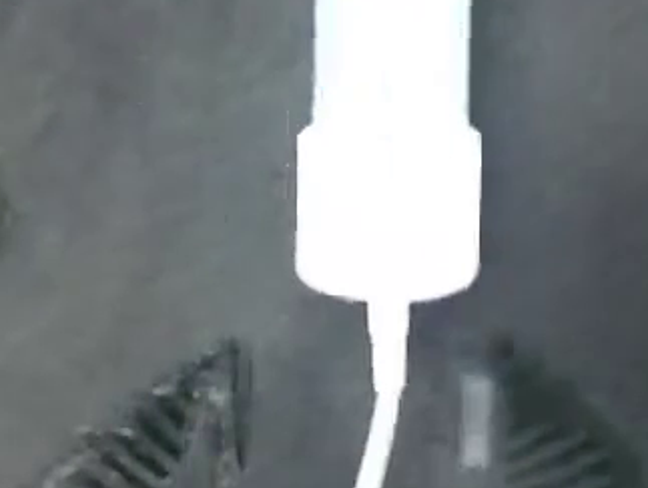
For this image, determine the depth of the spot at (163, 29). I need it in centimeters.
13.3cm.

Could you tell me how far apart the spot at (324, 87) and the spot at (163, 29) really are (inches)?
1.0in.

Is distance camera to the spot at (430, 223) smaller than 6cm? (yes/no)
No.

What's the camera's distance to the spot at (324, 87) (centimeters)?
12.9cm.

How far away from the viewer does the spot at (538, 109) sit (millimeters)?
134mm.

